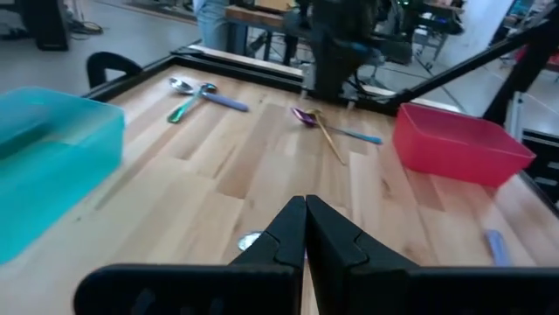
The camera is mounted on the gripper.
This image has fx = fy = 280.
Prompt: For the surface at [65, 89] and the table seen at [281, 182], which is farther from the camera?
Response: surface at [65, 89]

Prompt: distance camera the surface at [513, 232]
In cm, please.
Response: 37.3

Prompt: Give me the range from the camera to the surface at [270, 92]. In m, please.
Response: 0.623

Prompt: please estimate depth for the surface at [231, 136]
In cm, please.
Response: 44.3

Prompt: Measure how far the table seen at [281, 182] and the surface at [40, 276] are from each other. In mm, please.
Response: 252

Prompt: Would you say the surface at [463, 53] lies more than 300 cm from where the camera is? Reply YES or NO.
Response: YES.

